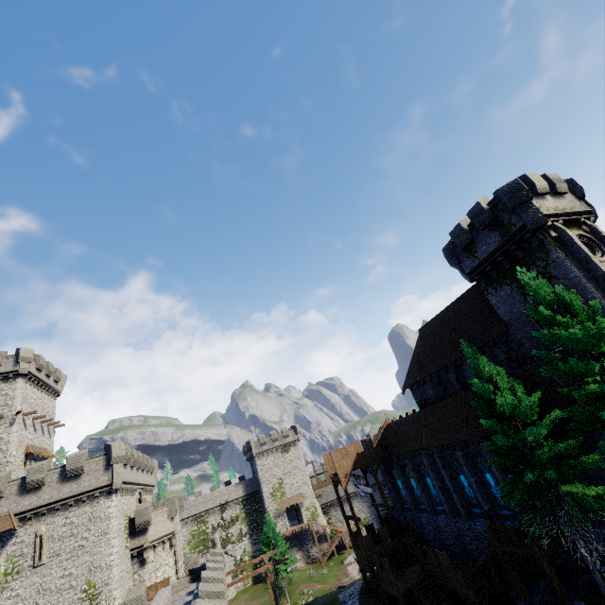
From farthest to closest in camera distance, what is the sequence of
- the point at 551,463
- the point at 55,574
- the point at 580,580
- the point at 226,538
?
the point at 226,538 → the point at 55,574 → the point at 580,580 → the point at 551,463

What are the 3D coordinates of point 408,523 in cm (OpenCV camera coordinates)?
(1160, 2408, 3300)

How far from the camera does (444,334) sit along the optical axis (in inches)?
1208

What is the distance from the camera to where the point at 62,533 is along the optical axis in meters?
26.5

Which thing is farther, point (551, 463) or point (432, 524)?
point (432, 524)

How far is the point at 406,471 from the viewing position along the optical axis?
3303cm

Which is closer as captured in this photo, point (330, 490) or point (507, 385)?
point (507, 385)

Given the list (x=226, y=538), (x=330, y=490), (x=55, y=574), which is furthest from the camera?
(x=330, y=490)

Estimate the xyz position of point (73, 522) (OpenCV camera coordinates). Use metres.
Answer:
(-20.46, 19.62, 27.00)

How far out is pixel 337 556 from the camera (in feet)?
176

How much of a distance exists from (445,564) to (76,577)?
30106 millimetres

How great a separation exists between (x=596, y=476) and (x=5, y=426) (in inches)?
2060

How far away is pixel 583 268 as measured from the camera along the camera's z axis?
1900 centimetres

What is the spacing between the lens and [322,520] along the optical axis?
193ft

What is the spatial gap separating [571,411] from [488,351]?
453 inches

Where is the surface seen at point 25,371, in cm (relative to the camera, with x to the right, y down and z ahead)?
(-3371, 844, 3675)

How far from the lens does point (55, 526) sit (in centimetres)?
2662

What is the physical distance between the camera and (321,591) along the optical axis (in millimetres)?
41469

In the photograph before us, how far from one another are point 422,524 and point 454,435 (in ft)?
41.4

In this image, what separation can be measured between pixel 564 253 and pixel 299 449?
2331 inches

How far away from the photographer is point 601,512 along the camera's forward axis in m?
15.2

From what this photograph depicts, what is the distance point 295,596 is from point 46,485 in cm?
3615

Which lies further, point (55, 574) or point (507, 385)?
point (55, 574)
